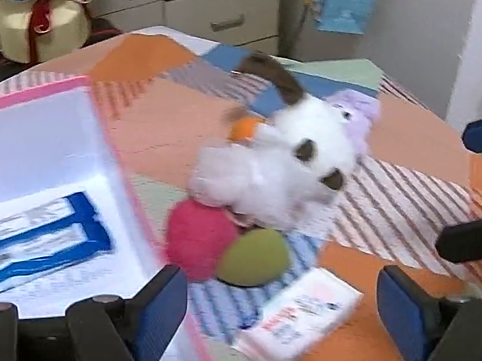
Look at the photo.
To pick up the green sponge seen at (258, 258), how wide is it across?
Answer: 0.039 metres
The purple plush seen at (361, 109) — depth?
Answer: 0.491 metres
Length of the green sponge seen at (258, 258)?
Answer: 0.057 metres
